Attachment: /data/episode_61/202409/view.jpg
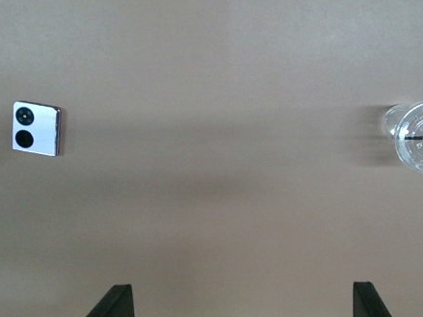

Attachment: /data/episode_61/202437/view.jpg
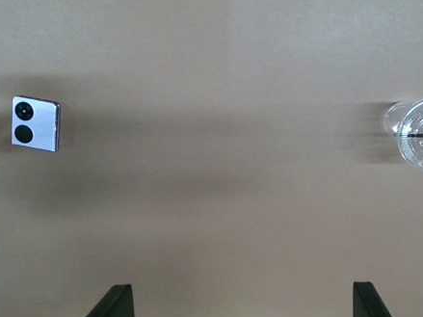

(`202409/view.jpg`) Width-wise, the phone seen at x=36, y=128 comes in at 3.2 inches.
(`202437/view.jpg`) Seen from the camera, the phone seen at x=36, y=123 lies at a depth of 24.6 inches.
